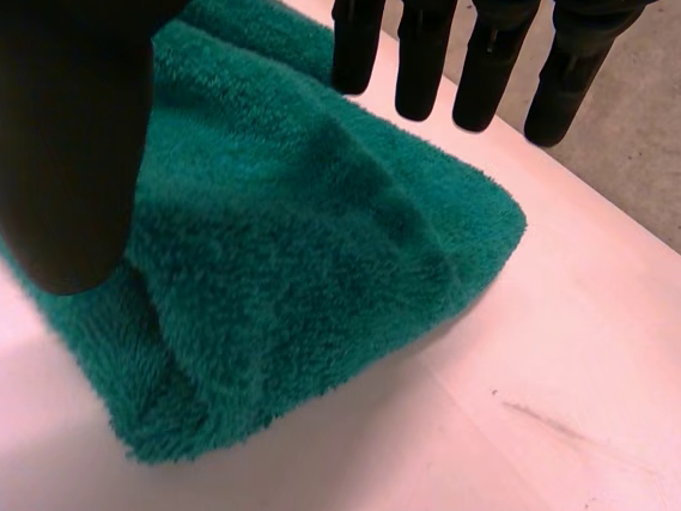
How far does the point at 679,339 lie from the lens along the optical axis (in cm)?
33.4

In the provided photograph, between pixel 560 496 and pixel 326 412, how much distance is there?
0.302ft

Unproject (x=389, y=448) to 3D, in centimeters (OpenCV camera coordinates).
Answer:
(1.5, 6.1, 14.8)

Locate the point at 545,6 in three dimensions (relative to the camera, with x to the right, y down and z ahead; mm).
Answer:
(278, -338, 633)

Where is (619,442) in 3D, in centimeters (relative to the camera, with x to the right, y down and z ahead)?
(12.3, 8.3, 20.6)

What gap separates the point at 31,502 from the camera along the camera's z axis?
0.107 metres

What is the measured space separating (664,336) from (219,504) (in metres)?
0.328

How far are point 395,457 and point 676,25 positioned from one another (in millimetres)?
639

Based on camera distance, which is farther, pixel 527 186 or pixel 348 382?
pixel 527 186

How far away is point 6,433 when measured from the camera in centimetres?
11.4

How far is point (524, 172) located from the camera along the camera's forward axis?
1.609ft

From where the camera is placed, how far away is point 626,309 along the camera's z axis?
0.329 m

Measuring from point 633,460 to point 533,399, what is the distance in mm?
52

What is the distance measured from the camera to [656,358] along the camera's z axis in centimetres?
29.0

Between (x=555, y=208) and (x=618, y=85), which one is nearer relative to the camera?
(x=555, y=208)

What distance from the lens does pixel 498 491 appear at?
156mm

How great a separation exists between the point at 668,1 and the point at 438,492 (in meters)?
0.650

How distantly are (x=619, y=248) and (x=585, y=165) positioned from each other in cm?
22.5

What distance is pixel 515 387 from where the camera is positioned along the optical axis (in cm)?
20.2

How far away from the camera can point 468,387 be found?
188 mm

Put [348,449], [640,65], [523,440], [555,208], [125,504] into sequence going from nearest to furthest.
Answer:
1. [125,504]
2. [348,449]
3. [523,440]
4. [555,208]
5. [640,65]

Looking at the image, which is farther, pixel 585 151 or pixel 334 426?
pixel 585 151

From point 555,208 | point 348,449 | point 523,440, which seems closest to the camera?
point 348,449
